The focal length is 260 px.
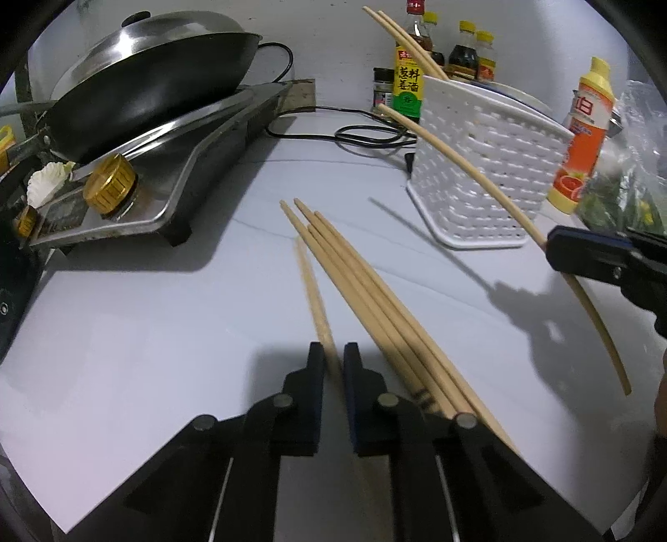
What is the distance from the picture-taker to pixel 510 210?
0.101 meters

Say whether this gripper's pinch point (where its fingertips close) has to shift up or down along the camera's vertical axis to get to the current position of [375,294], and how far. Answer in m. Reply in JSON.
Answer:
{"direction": "up", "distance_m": 0.028}

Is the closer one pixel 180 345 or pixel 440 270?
pixel 180 345

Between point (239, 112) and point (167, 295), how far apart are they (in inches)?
6.72

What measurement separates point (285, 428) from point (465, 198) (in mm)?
163

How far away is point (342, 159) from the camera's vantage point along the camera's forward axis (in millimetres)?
278

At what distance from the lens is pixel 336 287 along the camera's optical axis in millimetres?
159

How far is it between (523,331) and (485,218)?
0.276 feet

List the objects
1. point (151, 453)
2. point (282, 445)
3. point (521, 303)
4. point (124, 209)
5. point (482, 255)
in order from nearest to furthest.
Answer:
point (282, 445) < point (151, 453) < point (124, 209) < point (521, 303) < point (482, 255)

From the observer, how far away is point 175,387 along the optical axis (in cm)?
11.8

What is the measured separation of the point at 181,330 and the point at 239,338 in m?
0.042

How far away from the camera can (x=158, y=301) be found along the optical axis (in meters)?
0.156

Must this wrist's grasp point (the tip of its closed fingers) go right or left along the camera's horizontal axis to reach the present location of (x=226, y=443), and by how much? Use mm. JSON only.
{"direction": "left", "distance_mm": 31}

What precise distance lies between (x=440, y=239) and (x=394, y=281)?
5.6 cm

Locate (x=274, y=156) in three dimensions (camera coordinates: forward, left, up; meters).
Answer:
(0.296, 0.072, 0.165)

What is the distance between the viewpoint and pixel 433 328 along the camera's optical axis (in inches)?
5.49

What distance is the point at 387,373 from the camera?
0.123 m

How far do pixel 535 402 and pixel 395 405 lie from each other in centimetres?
10.9

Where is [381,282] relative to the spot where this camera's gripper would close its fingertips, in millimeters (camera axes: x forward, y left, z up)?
(25, -32, 36)

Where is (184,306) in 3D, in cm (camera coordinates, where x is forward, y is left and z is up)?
(15.3, 9.8, -1.5)

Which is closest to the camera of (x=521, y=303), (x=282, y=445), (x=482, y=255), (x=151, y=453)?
(x=282, y=445)

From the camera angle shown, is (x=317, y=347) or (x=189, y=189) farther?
(x=189, y=189)

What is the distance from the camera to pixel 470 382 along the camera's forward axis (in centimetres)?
11.7

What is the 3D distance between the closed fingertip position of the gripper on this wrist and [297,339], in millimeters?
20

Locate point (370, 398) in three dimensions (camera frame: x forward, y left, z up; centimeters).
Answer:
(8.3, -1.4, -4.0)

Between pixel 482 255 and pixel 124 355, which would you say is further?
pixel 482 255

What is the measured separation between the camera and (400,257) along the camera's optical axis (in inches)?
6.90
